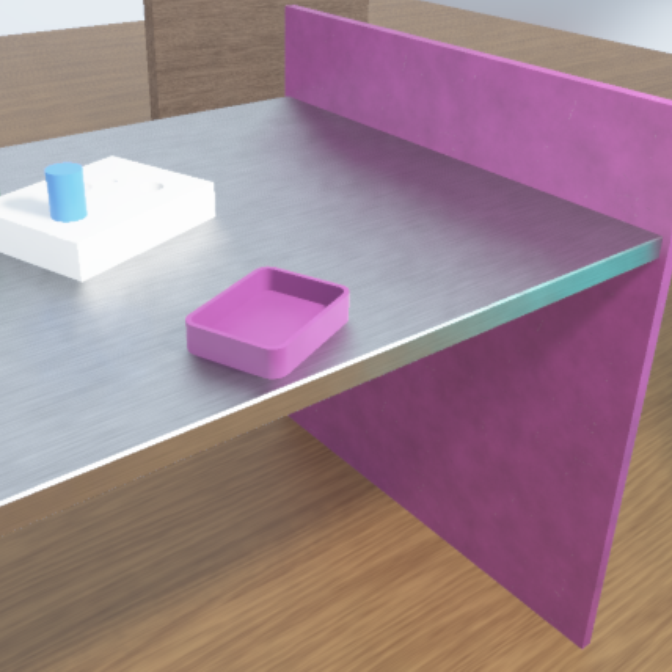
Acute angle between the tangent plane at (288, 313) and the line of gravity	90°
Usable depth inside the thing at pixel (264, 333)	0.025 metres
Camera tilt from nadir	60°
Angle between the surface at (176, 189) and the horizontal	1°
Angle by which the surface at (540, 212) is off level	0°
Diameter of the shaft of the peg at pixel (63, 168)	0.039 metres
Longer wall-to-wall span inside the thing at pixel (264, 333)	0.131 metres
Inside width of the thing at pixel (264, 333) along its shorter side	0.095 metres
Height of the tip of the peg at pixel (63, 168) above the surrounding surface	0.054 metres
